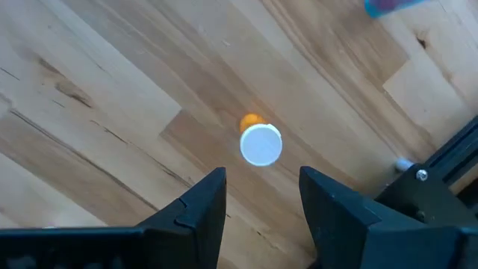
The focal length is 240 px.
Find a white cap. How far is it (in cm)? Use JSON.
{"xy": [261, 140], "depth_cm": 14.8}
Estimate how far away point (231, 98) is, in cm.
20.1
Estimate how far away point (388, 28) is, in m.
0.194
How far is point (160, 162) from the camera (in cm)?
21.1
